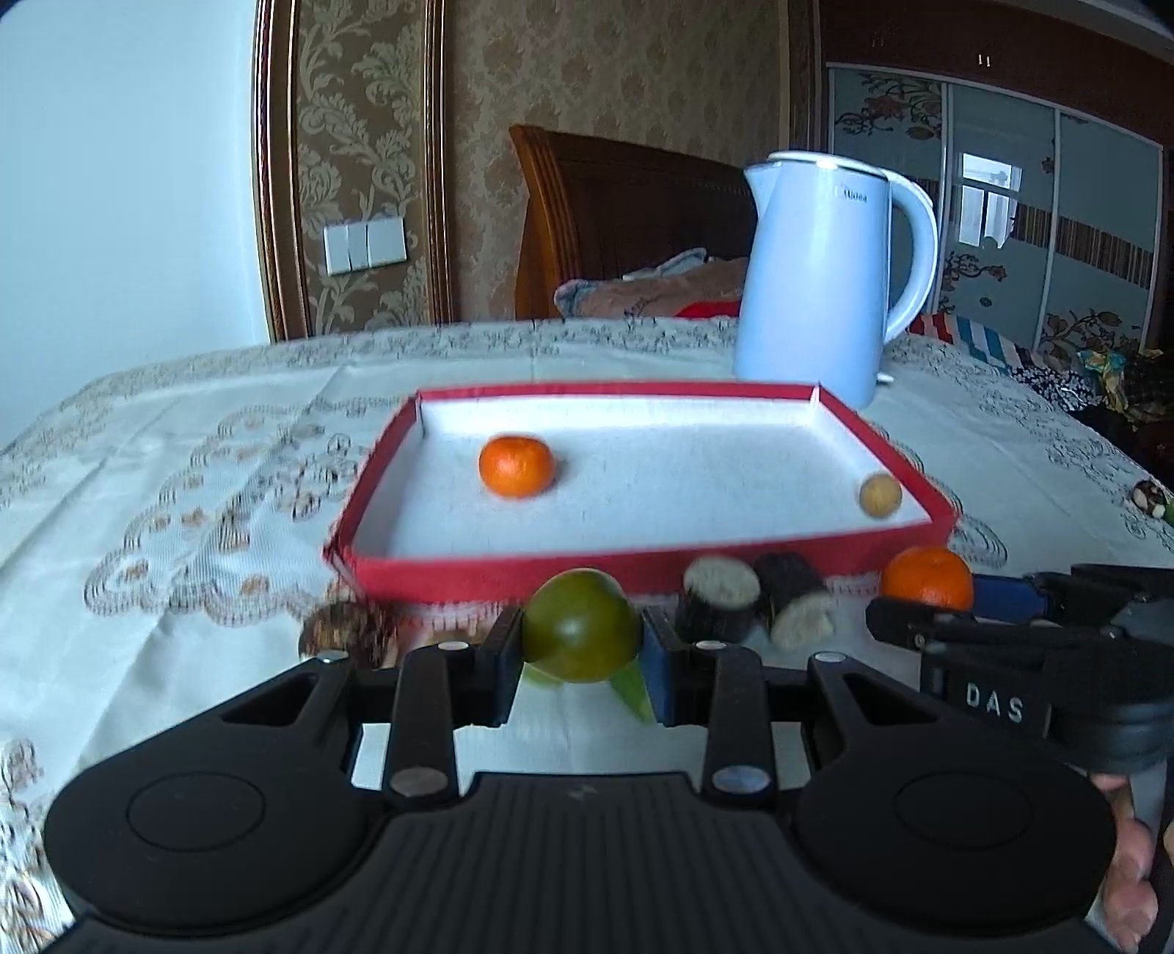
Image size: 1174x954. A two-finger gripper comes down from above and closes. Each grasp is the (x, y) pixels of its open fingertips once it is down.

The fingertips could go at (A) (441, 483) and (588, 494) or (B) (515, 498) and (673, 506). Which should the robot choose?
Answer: A

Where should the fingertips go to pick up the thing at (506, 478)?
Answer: [[469, 484], [566, 479]]

